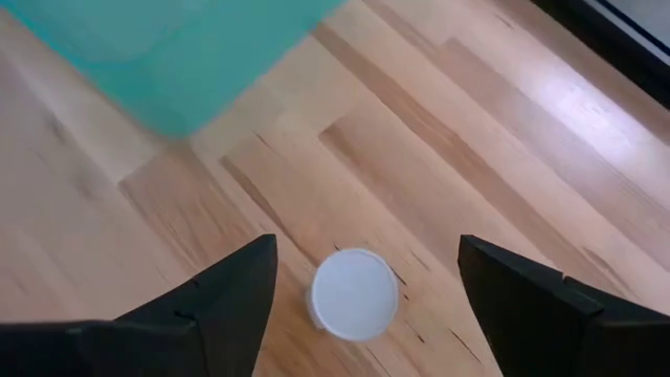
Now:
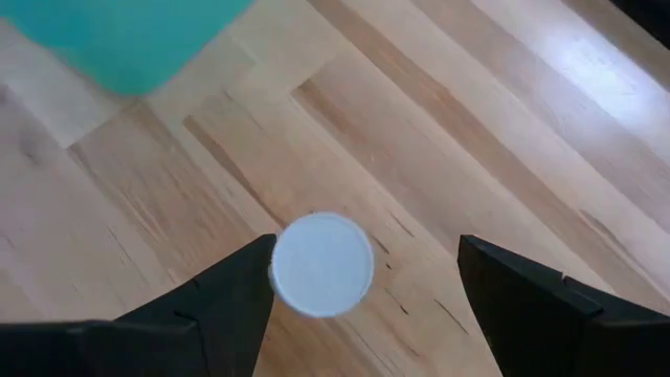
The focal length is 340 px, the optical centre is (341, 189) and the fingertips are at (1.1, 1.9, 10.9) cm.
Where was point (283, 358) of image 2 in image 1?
out of view
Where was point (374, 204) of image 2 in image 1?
[392, 239]
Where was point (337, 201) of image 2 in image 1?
[358, 235]
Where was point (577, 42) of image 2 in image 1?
[572, 92]
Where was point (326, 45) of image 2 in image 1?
[349, 94]
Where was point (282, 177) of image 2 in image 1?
[308, 213]
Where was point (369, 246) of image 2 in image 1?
[394, 281]
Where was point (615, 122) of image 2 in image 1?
[608, 164]
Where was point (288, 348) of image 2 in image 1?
[313, 373]
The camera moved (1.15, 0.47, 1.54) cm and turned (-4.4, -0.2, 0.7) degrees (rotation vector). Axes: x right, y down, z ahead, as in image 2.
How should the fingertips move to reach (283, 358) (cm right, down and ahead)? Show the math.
In image 1: out of view, so can't triangulate
Depth by eye ≈ 13.5 cm
Right of the camera = (x - centre x) × depth / focal length = (283 - 341) × 13.5 / 340 = -2.3 cm
Down from the camera = (y - centre y) × depth / focal length = (358 - 189) × 13.5 / 340 = 6.7 cm
From the fingertips = (right, down, depth) - fingertips = (-2.3, 6.7, 13.5) - (1.1, 1.9, 10.9) = (-3.4, 4.8, 2.6) cm
Between the fingers? no
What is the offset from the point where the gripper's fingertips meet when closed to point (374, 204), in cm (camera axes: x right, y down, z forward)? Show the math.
In image 1: (392, 239)
Lens distortion: small
Corrected for the turn = (392, 239) rotated by (4.4, 0.2, -0.7) degrees = (393, 212)
Shift in x = 393 - 374 = 19 px
Pixels from centre = 393 - 341 = 52 px
Depth = (focal length × move right - pixels from centre × move ahead) / shift = (340 × 1.15 - 52 × 1.54) / 19 = (391 - 80.08) / 19 = 310.92 / 19 = 16.4 cm
Right of the camera = (x - centre x) × depth / focal length = (374 - 341) × 16.4 / 340 = 1.6 cm
Down from the camera = (y - centre y) × depth / focal length = (204 - 189) × 16.4 / 340 = 0.7 cm
From the fingertips = (right, down, depth) - fingertips = (1.6, 0.7, 16.4) - (1.1, 1.9, 10.9) = (0.5, -1.2, 5.5) cm
Between the fingers? no
